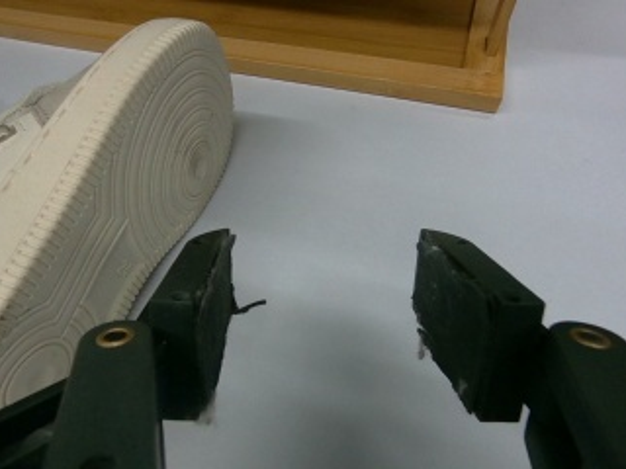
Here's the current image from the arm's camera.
point (24,380) distance from the ribbed sole at pixel (69,225) - 4.2 centimetres
the ribbed sole at pixel (69,225) depth estimate - 11.0 centimetres
depth reading for point (312,22) - 26.2 centimetres
